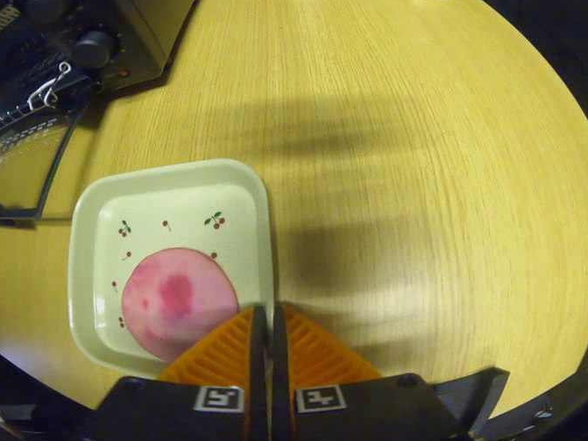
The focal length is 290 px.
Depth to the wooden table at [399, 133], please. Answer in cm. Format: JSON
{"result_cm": 18}
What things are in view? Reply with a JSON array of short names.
["wooden table", "square dish", "round pink object", "black appliance with knobs", "gripper fingers"]
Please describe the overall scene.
A pale square dish with a cherry pattern sits on a light wooden table, holding a round pink item. Part of a dark appliance with a knob and a glass door is at the upper left. Orange and black gripper fingers reach in from the bottom.
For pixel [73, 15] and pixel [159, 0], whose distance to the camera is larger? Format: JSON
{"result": "pixel [159, 0]"}
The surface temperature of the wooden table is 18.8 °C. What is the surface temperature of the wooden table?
The wooden table's surface temperature is 18.8 °C.
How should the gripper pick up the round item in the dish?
Close the fingers gently around its edges and lift slowly, since it may be soft or easily marked.
